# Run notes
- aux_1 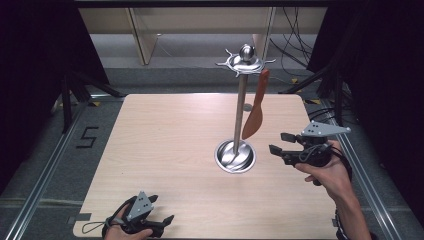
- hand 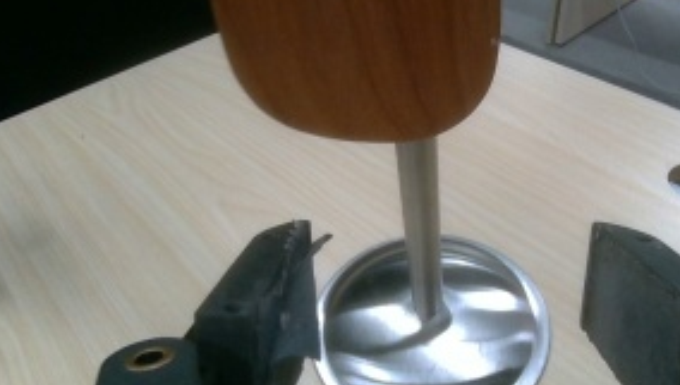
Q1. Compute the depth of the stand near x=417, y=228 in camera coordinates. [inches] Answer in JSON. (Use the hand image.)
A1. {"result_in": 10.6}

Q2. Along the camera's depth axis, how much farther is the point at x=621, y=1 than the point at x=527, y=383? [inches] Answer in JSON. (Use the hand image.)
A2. {"result_in": 60.3}

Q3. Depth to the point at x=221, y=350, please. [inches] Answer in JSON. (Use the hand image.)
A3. {"result_in": 2.8}

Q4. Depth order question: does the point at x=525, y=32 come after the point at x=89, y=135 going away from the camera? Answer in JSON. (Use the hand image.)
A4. {"result": true}

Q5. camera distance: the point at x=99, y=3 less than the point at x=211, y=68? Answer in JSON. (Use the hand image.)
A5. {"result": false}

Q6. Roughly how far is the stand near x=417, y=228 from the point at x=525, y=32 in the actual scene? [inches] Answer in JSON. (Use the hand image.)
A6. {"result_in": 70.0}

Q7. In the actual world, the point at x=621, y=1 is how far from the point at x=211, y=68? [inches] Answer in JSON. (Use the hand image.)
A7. {"result_in": 69.3}

